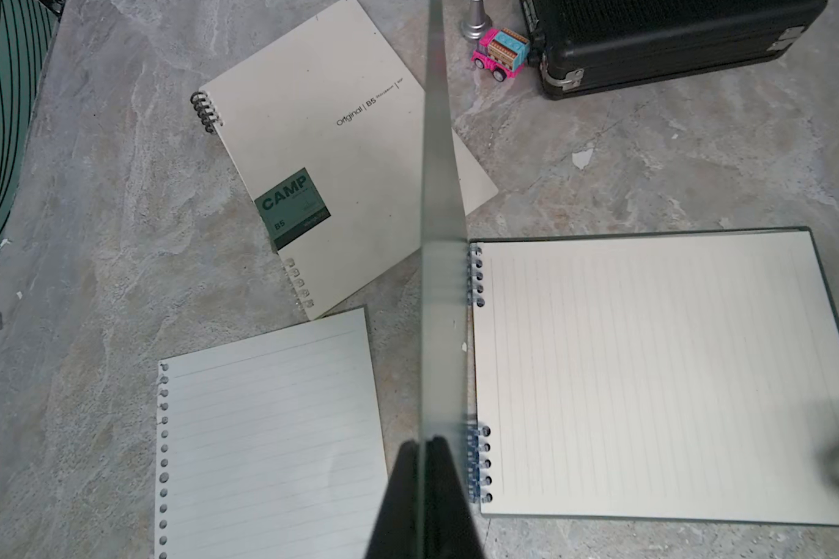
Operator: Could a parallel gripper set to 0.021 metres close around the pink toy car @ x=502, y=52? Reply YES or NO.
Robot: NO.
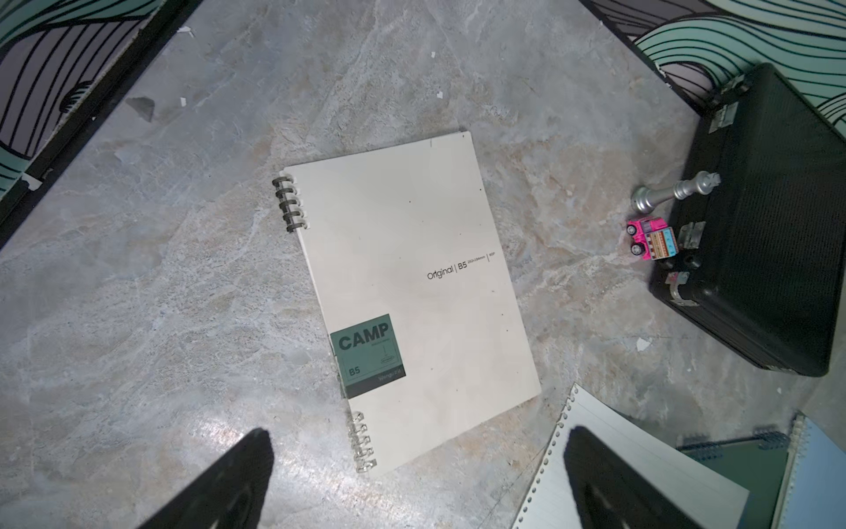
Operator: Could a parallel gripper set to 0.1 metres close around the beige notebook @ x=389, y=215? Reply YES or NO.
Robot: NO.
